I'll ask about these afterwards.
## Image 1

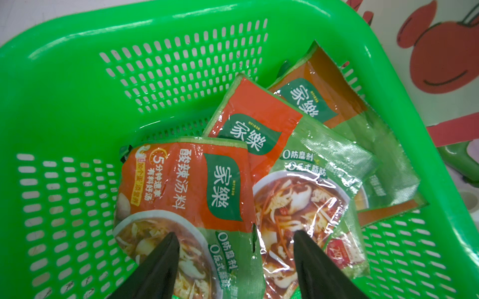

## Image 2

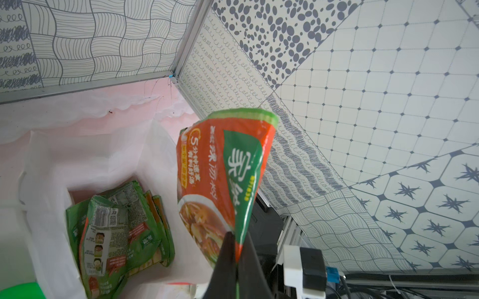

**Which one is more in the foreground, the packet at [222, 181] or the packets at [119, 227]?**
the packet

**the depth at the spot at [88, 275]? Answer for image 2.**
8.9 inches

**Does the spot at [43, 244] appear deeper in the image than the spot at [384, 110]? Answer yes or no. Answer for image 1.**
no

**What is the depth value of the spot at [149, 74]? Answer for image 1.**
5.6 inches

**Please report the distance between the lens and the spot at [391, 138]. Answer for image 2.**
15.9 inches

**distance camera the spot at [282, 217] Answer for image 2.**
28.0 inches

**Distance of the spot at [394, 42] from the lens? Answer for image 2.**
13.4 inches

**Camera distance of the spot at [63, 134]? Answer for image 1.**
4.8 inches

